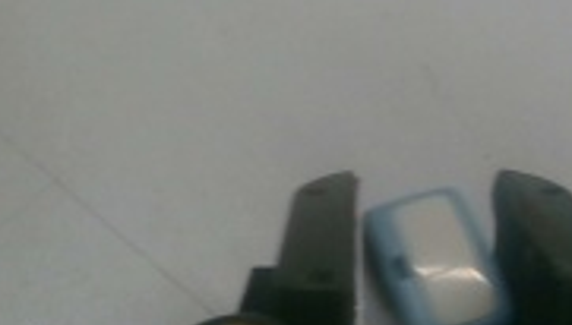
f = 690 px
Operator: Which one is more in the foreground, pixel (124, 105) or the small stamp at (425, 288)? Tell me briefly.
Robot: The small stamp at (425, 288), by the look of it.
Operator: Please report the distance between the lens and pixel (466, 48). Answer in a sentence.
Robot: The depth is 7.4 in.
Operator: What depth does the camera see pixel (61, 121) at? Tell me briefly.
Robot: Roughly 7.0 in from the viewpoint.
